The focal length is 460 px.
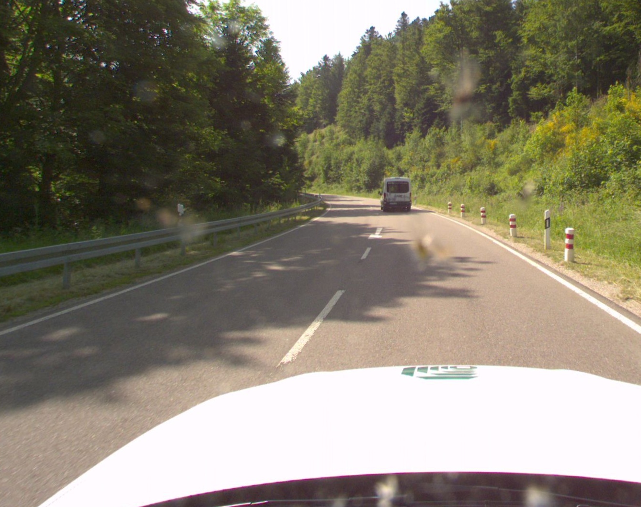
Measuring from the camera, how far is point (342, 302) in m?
6.86

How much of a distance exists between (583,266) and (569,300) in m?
2.80

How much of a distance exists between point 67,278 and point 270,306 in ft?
18.3

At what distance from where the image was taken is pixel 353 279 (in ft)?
28.0

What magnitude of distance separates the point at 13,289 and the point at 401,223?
15365 millimetres

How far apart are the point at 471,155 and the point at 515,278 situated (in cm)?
4691

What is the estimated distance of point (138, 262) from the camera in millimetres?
12382

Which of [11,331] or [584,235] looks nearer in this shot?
[11,331]

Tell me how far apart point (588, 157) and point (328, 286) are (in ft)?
57.0

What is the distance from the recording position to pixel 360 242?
47.3 ft

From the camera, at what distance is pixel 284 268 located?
33.2 ft

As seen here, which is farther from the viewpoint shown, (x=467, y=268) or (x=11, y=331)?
(x=467, y=268)

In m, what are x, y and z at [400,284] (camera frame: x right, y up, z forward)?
(1.38, -0.51, 7.87)

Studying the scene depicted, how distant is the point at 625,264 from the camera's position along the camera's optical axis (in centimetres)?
916

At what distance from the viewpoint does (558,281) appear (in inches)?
279

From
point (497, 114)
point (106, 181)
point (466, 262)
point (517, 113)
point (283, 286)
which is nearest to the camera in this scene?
point (283, 286)

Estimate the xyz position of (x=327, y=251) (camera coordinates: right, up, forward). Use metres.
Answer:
(0.29, 0.08, 12.81)

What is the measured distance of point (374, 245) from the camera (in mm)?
13535

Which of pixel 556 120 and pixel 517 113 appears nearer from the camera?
pixel 556 120

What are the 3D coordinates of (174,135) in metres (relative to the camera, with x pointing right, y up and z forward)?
(-7.99, 6.76, 28.66)

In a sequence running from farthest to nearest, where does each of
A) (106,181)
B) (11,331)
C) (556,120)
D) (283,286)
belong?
1. (556,120)
2. (106,181)
3. (283,286)
4. (11,331)

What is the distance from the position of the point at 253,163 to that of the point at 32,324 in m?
28.8

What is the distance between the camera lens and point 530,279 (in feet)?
24.3
